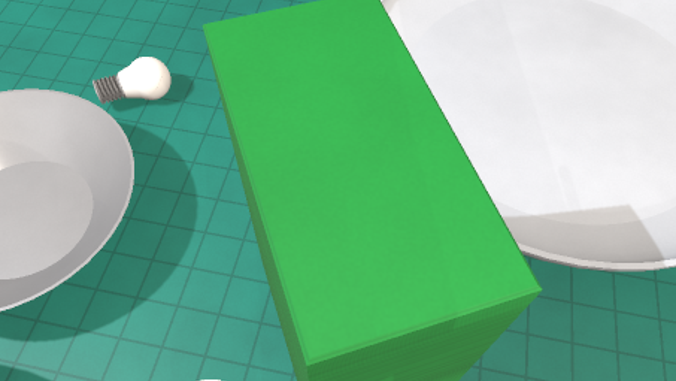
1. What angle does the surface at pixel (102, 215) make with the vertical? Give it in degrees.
roughly 49°
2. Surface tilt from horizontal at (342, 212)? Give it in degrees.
roughly 0°
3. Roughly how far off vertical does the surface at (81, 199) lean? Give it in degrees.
roughly 90°
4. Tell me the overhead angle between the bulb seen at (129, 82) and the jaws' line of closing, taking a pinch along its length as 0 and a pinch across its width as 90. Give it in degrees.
roughly 23°
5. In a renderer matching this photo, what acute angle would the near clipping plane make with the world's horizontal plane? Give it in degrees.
roughly 34°
